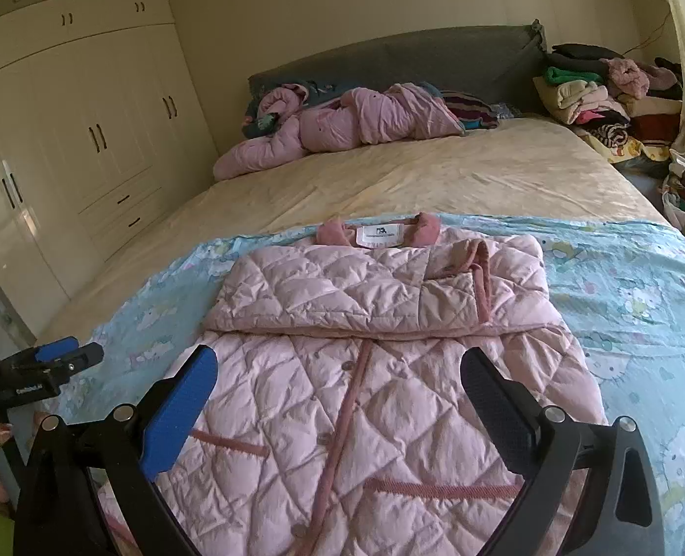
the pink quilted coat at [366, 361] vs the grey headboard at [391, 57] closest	The pink quilted coat
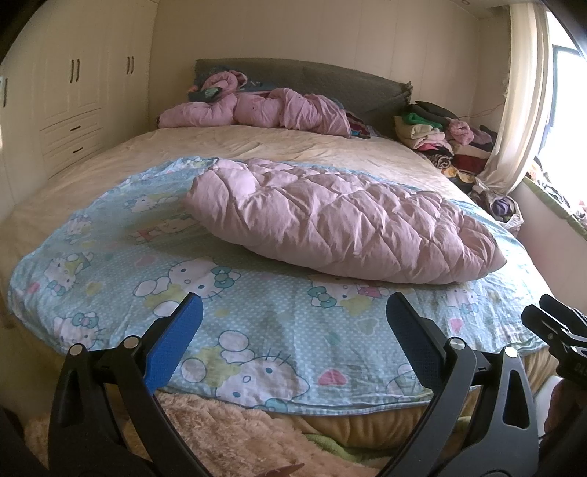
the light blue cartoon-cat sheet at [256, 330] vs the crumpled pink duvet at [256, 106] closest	The light blue cartoon-cat sheet
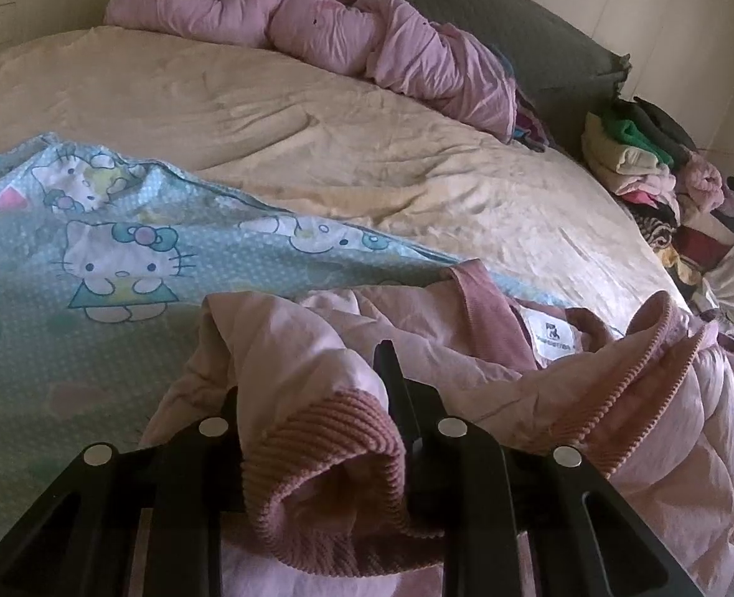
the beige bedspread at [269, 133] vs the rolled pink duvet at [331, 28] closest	The beige bedspread
